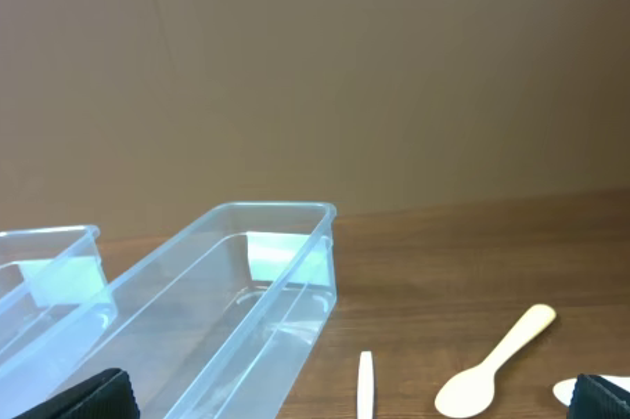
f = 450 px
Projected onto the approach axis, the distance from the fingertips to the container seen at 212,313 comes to 0.29 meters.
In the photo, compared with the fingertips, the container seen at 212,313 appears higher.
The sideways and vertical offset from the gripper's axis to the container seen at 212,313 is 0.14 meters to the left and 0.18 meters down.
